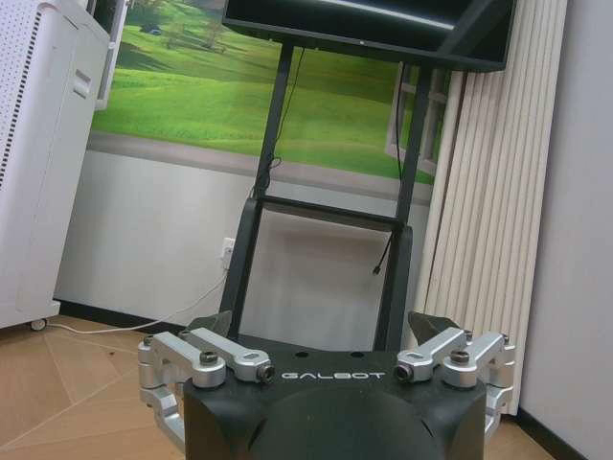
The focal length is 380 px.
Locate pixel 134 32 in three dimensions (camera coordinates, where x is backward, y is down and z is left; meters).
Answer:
(-1.553, -0.836, 0.692)

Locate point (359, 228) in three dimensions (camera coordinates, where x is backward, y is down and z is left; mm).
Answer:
(-1434, -13, -227)

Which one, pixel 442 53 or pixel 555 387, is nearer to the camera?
pixel 555 387

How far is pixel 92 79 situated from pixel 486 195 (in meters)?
1.39

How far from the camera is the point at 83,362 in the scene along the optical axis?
3.532 ft

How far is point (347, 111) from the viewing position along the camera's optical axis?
4.806ft

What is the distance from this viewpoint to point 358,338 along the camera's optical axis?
4.643 feet

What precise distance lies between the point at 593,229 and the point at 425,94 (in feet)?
2.26

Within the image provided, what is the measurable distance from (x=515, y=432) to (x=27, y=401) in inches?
52.57

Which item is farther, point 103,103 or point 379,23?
point 103,103

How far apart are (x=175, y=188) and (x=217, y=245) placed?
0.29 m

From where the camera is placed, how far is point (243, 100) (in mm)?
1500

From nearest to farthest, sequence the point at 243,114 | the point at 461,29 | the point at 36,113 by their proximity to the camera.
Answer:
the point at 36,113, the point at 461,29, the point at 243,114

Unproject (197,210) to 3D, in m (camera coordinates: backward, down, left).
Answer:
(-1.488, -0.086, 0.407)

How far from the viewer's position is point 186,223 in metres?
1.49

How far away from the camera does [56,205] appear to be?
119.3 cm

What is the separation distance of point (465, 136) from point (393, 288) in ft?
1.96

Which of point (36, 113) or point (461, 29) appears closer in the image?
point (36, 113)

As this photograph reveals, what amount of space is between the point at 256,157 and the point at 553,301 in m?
1.14

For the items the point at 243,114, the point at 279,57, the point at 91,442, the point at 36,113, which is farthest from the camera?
the point at 243,114

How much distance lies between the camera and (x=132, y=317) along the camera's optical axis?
147.2cm

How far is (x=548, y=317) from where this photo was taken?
1.17m

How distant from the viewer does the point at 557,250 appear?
46.11 inches
